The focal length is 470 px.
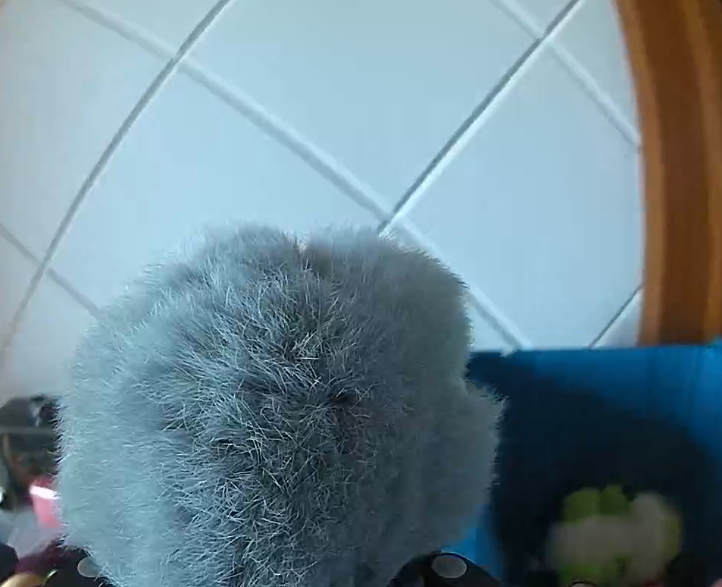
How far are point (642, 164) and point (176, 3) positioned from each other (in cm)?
81.3

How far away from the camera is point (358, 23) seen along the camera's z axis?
2.115 feet

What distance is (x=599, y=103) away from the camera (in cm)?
68.6

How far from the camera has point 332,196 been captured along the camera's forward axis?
2.287ft

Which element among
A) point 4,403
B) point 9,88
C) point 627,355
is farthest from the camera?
point 4,403

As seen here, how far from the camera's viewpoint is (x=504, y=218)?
718 millimetres

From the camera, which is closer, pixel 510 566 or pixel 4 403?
pixel 510 566

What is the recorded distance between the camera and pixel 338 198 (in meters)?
0.698

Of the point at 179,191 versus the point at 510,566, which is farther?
the point at 179,191

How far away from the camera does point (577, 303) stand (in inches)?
29.59

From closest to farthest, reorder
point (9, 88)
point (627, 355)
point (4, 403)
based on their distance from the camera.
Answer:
point (627, 355)
point (9, 88)
point (4, 403)

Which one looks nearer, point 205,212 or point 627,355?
point 627,355

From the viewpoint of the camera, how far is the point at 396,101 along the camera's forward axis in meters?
0.674

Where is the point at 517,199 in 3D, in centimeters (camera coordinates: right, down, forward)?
(25.3, -15.3, 71.3)

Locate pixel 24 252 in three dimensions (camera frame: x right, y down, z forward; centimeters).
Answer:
(-58.3, -9.1, 67.4)

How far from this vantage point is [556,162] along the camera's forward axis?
704 millimetres

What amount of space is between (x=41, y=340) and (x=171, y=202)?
1.190 feet

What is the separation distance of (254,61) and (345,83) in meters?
0.141

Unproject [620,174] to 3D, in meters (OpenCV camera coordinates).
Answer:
(0.456, -0.215, 0.711)

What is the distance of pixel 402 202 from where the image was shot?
0.705 metres

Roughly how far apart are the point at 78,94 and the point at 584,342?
3.137ft

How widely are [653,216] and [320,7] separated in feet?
1.977

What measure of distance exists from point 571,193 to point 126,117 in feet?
2.370
